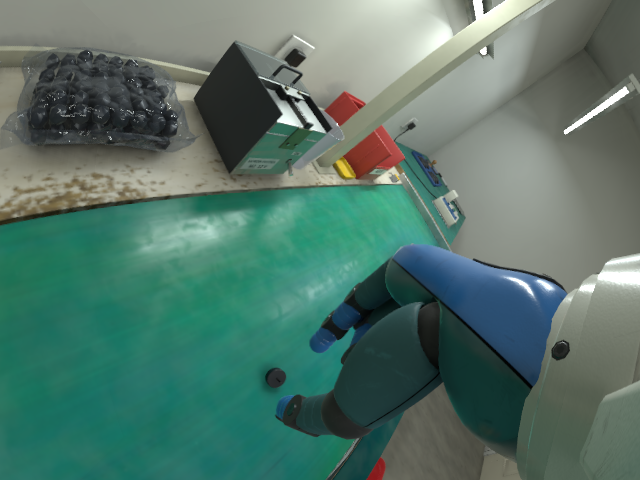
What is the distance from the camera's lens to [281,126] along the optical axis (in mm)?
371

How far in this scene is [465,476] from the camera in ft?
5.58

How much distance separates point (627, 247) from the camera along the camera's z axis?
1.53 meters

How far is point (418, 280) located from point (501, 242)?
2.64 m

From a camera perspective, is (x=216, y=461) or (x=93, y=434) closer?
(x=93, y=434)

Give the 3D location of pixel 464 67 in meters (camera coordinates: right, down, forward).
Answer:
(0.651, -0.777, 1.041)

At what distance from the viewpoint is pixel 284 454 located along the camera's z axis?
0.26 metres

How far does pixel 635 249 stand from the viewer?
1484 mm

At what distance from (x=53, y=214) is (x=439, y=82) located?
1.37m

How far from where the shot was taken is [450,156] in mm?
2341

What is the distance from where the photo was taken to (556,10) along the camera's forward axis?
0.75 m

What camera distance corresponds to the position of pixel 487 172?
2.19 metres

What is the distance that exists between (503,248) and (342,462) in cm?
250.1

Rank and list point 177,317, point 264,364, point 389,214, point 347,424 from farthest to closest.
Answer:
1. point 389,214
2. point 264,364
3. point 177,317
4. point 347,424

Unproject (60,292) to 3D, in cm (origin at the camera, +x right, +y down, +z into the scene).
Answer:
(-23.3, 4.7, 18.6)

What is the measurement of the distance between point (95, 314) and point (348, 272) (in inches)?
16.67

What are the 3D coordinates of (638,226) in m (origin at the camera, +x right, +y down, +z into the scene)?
(2.788, -0.118, 1.444)

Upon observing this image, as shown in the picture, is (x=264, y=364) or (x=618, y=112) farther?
(x=618, y=112)

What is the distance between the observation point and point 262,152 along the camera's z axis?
1.342ft

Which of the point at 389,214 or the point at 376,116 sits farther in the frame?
the point at 389,214

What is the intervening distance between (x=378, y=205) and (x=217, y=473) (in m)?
0.76

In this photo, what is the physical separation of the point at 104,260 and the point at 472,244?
266.2cm

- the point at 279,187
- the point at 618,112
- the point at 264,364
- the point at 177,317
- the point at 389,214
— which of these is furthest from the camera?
the point at 618,112
